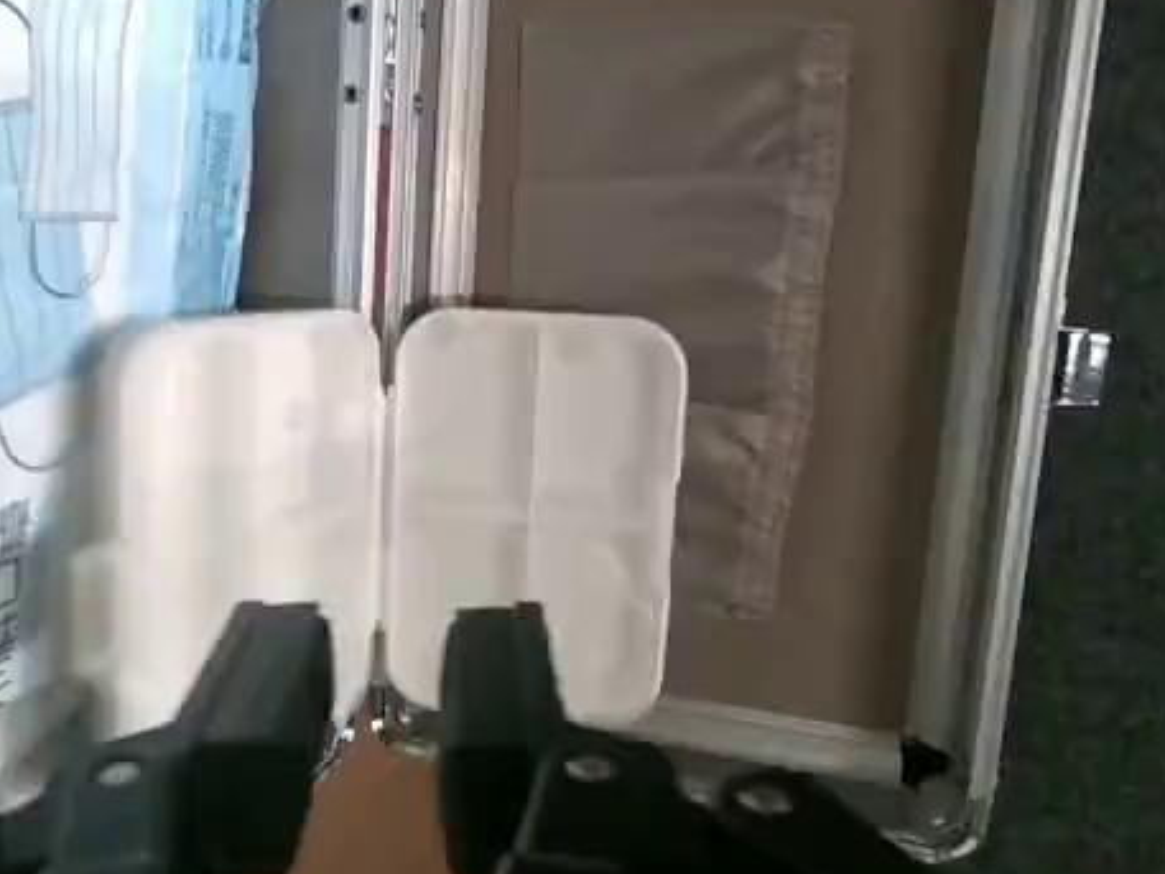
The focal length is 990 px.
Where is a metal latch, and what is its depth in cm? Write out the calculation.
Position in the image: (1084, 347)
Opposite edges: (1077, 406), (1086, 330)
Size in pixels = √((1086 - 1077)² + (406 - 330)²) = 77 px
Real size ≈ 1.7 cm
Depth = focal length · real size / size in pixels = 990 · 1.7 / 77 = 21.9 cm
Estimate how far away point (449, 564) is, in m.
0.271
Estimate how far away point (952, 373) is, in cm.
24.9
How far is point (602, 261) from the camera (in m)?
0.274
